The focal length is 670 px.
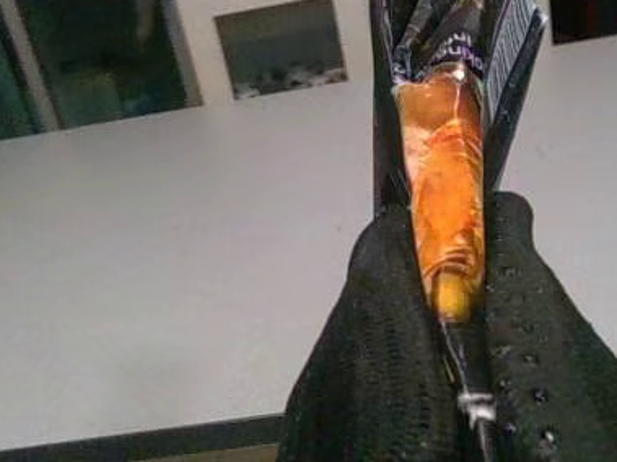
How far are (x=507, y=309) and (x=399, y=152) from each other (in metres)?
0.032

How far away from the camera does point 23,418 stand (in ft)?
1.206

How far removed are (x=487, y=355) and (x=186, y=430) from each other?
0.928ft

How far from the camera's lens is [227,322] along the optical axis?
1.331 feet

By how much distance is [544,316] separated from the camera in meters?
0.068

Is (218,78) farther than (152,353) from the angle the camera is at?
Yes

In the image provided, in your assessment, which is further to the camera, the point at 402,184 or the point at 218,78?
the point at 218,78

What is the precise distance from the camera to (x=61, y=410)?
36.7 centimetres

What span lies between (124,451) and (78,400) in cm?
5.1

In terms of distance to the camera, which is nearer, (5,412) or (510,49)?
(510,49)

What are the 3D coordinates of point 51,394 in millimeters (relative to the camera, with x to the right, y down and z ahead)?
(-138, 88, 383)

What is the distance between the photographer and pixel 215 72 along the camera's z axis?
4.327ft

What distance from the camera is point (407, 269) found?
0.076 m

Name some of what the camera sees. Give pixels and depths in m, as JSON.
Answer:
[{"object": "orange-and-black wrapper", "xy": [445, 148], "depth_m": 0.087}]

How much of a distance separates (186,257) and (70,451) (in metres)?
0.186

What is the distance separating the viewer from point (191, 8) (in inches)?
50.18

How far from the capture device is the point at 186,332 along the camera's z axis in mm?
407

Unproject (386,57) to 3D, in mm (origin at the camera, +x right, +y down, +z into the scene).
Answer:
(13, -28, 106)
